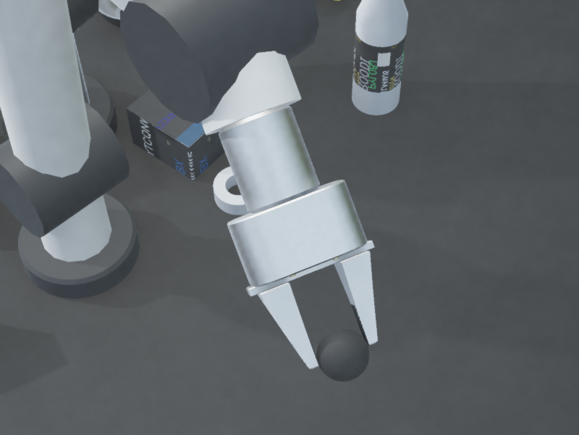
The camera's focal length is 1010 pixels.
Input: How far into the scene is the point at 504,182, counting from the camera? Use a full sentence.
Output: The point at 504,182 lies at roughly 119.6 cm from the camera.
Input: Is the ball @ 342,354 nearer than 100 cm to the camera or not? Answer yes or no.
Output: Yes
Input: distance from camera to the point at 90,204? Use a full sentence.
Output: The z-distance from the camera to the point at 90,204 is 103.9 cm.
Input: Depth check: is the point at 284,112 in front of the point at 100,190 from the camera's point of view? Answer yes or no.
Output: Yes
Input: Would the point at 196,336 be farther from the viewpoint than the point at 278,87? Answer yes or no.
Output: Yes
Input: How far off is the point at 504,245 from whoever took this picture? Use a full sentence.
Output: The point at 504,245 lies at roughly 114.1 cm from the camera.
